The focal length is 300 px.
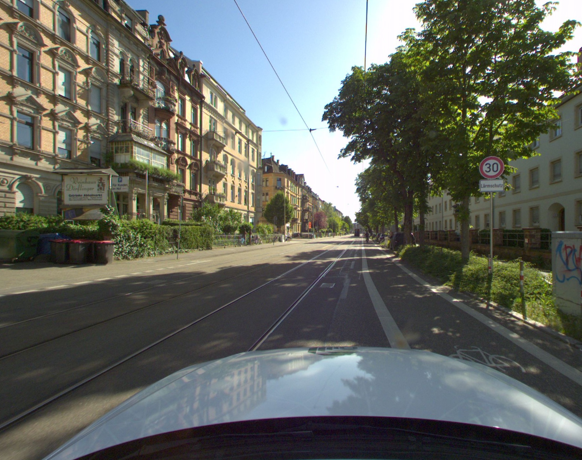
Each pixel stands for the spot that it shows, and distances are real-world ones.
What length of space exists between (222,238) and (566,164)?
1073 inches

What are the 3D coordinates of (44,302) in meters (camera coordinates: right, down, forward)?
(-5.16, 1.54, 7.20)

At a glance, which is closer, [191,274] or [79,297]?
[79,297]

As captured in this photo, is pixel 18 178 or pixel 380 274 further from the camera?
pixel 18 178

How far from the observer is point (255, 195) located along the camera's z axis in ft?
176

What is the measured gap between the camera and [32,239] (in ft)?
51.6

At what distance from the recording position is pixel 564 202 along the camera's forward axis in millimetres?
18138

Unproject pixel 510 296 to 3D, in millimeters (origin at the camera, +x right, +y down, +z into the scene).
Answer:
(4528, 1350, 5703)

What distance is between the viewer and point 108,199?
16.8 metres

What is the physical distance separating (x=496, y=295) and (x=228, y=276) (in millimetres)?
7860

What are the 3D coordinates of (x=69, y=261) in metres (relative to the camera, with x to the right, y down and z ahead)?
(-9.86, 1.38, 15.13)

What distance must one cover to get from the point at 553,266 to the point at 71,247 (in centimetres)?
1772

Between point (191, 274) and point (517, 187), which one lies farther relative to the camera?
point (517, 187)

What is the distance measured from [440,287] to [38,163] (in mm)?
22409

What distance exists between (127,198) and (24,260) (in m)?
8.79

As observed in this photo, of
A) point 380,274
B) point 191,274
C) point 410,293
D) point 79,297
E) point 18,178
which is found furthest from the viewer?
point 18,178

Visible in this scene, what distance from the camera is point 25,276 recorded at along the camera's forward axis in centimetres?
1159

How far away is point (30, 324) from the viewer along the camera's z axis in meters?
5.68

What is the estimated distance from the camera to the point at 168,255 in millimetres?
19434

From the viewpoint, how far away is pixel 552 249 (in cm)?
521

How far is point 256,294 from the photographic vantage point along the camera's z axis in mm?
7438

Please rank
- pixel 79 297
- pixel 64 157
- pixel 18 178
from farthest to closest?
pixel 64 157, pixel 18 178, pixel 79 297

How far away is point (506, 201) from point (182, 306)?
30039 millimetres
